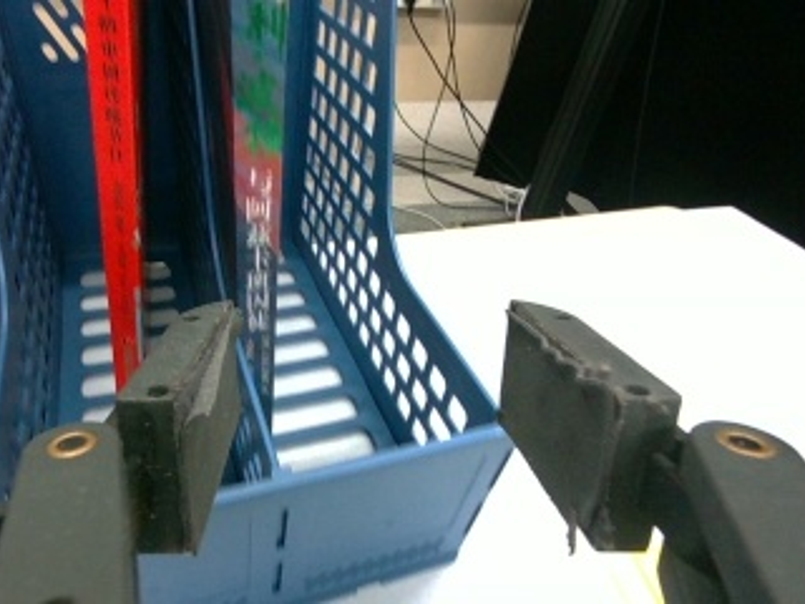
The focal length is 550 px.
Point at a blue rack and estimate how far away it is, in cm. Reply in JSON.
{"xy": [340, 517], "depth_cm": 18.2}
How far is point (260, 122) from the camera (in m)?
0.163
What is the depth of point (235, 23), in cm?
14.5
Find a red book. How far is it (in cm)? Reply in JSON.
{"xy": [114, 44], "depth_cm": 14.2}
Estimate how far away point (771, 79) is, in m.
1.068
